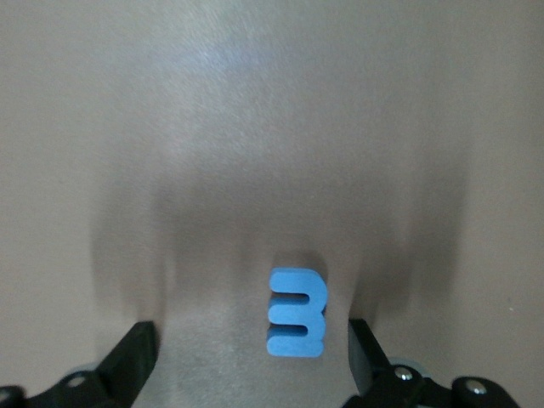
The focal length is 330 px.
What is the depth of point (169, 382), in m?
0.150
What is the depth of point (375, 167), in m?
0.139
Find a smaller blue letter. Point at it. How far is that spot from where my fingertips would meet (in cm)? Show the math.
Where the fingertips would meet: pixel (252, 325), depth: about 16.4 cm
Smaller blue letter: pixel (299, 316), depth: about 13.8 cm
Ahead = object depth - fingertip depth = 13.8 - 16.4 = -2.6 cm
Right of the fingertips: about 2.2 cm
Down from the fingertips: about -1.3 cm
Total distance = sqrt(ahead^2 + right^2 + down^2) = sqrt((-2.6)^2 + 2.2^2 + (-1.3)^2) = 3.6 cm
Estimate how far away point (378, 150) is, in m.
0.138
